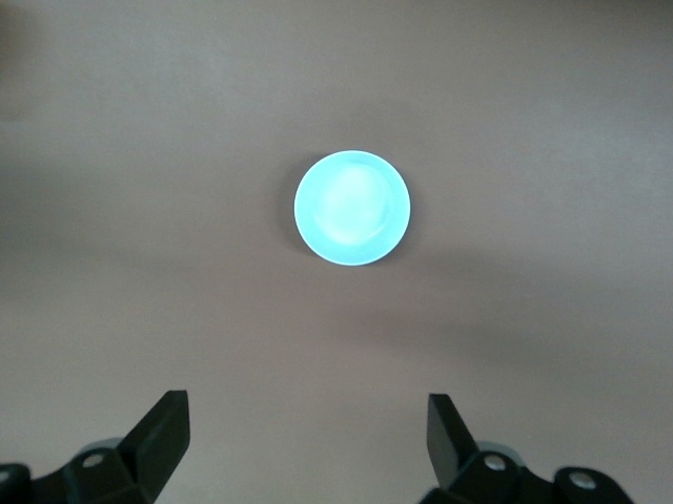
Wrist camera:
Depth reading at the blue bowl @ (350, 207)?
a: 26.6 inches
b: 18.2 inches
b: 18.2 inches
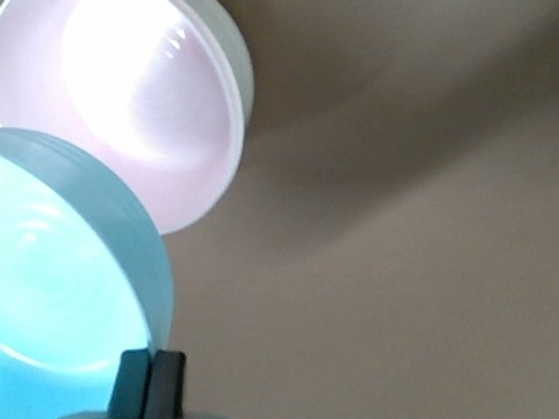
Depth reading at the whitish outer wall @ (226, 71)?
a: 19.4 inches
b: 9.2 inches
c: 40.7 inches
b: 9.2 inches
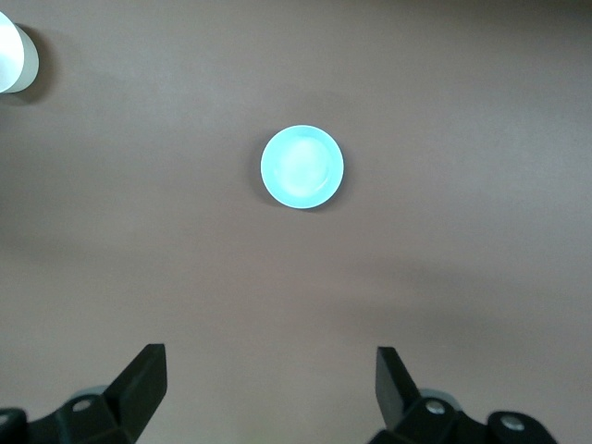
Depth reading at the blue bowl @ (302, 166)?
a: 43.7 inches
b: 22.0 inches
b: 22.0 inches
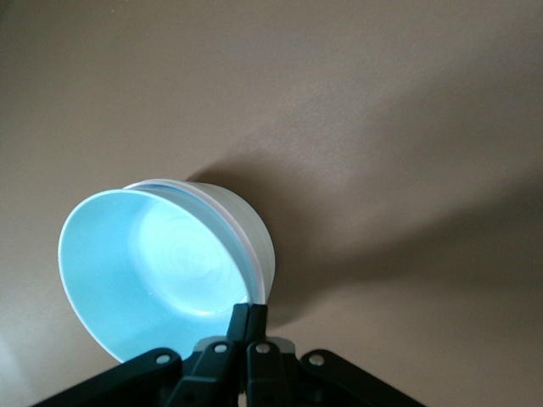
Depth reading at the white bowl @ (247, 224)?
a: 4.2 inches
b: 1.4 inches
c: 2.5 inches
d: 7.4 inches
d: 7.4 inches
